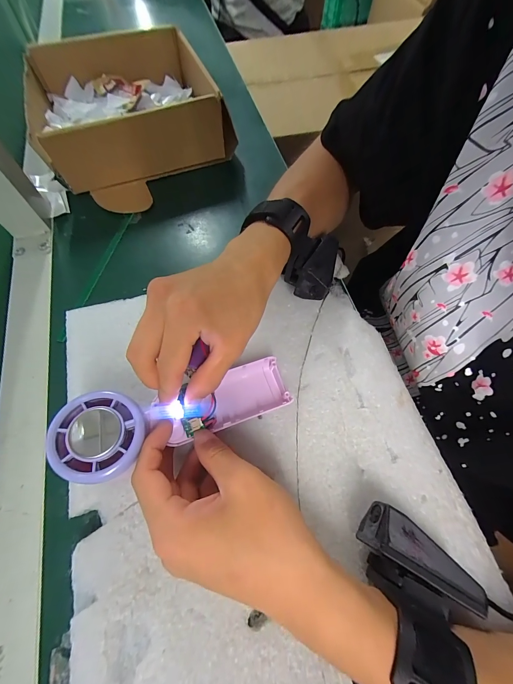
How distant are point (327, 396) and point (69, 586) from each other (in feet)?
0.76

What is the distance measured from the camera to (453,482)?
0.707 feet

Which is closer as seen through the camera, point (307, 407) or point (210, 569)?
point (210, 569)

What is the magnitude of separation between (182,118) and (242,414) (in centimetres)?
33.1

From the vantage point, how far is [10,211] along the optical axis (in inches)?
11.65

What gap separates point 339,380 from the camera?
0.25m

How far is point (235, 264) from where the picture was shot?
0.21m

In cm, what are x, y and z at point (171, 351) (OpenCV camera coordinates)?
(-5.2, 0.6, 17.4)

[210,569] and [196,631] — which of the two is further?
[196,631]

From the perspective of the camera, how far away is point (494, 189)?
170 millimetres

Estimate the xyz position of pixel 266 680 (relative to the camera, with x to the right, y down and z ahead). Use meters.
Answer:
(0.006, 0.203, 0.169)

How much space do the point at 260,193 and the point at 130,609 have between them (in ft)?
1.37

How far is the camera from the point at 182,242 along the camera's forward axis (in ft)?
1.08

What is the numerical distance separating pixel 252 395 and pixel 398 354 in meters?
0.17

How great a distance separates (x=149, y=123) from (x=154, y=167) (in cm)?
4.9

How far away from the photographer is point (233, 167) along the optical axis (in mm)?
377

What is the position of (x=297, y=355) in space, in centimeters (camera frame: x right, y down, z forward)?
(3.8, 1.2, 25.8)

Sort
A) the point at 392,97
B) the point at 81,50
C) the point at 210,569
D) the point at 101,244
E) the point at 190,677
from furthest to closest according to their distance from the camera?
the point at 81,50 > the point at 101,244 > the point at 392,97 > the point at 190,677 > the point at 210,569

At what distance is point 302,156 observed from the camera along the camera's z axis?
30.7cm

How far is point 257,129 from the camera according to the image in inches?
16.58

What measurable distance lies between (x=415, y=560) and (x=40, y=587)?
0.25 metres

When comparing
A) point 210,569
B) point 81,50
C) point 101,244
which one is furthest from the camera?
point 81,50

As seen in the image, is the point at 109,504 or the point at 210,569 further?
the point at 109,504
